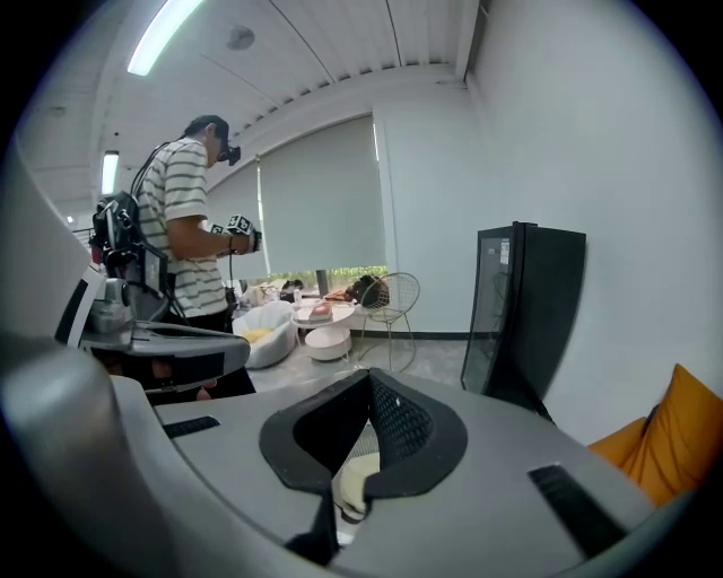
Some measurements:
From the camera's viewpoint, is the point at x=243, y=278 closer in than the point at x=252, y=146?
a) Yes b) No
b
Between the point at x=301, y=369 and the point at x=255, y=297, how far is it?
a) 2.32 metres b) 1.33 metres c) 7.06 metres d) 4.05 metres
b
Does the point at x=301, y=369 lie farther from the camera than the point at x=255, y=297?
a) Yes b) No
b
the camera and the point at x=305, y=358 more than 0.7 metres apart?
a) Yes b) No
a
Camera distance of the point at x=341, y=265?
a) 1.90 metres b) 1.26 metres
a
